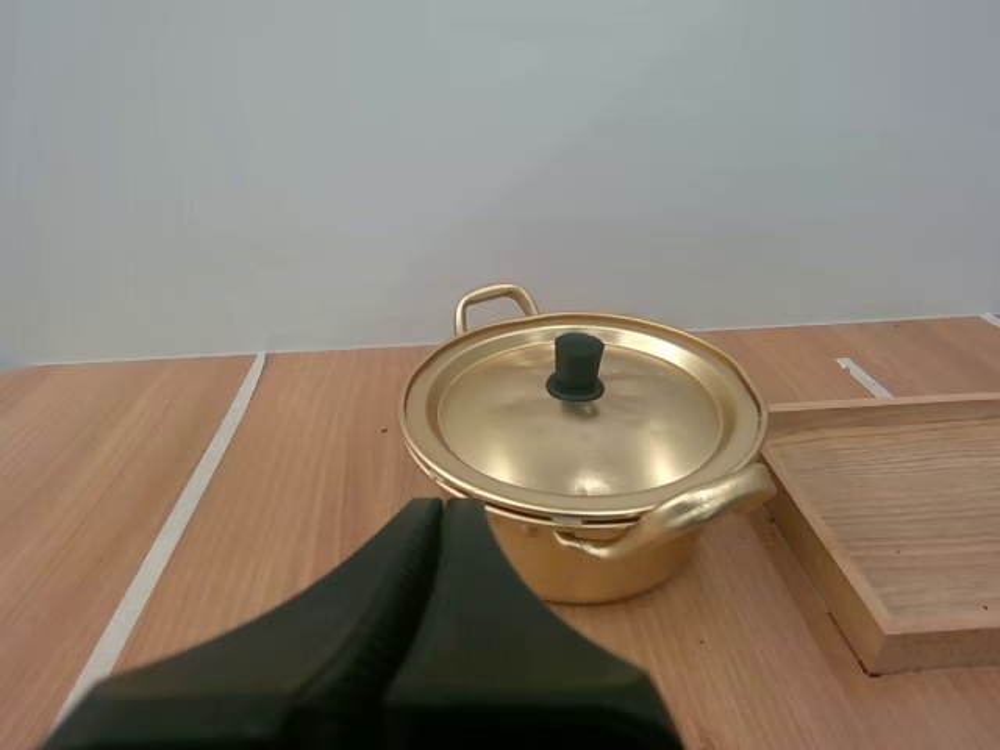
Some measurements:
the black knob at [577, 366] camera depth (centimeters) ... 27.4
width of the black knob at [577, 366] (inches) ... 0.8
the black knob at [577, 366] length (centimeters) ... 3.2
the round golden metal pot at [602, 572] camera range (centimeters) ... 25.1
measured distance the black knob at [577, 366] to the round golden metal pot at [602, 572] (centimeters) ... 8.9
